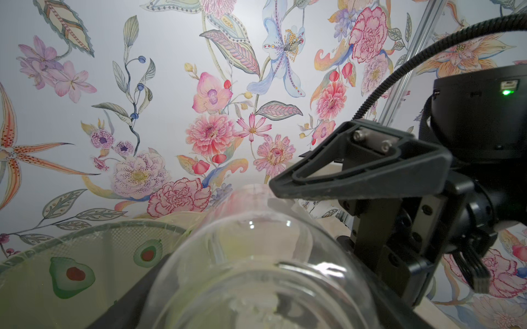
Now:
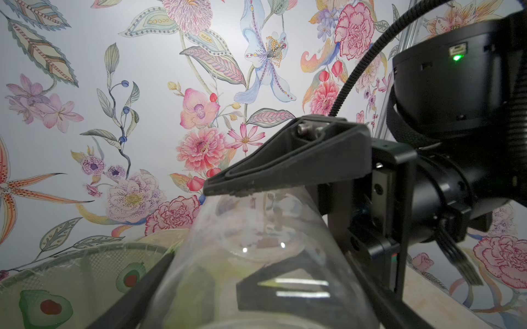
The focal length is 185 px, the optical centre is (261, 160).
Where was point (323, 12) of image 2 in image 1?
[343, 12]
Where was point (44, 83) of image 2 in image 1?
[59, 48]
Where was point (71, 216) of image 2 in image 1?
[76, 187]
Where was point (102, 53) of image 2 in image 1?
[121, 24]
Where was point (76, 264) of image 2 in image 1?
[99, 236]
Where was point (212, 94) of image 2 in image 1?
[227, 81]
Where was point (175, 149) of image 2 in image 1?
[184, 132]
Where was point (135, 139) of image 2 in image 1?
[146, 117]
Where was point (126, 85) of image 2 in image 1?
[143, 61]
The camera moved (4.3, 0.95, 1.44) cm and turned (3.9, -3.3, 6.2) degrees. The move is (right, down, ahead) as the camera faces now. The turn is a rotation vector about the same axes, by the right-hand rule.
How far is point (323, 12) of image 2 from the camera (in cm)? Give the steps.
Match in image 1: (343, 12)
Lens distortion: small, but non-square pixels can throw off triangulation
Depth ~ 51.1 cm
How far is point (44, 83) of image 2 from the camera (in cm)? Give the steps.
Match in image 1: (59, 48)
Lens distortion: small, but non-square pixels can throw off triangulation
Depth ~ 31.7 cm
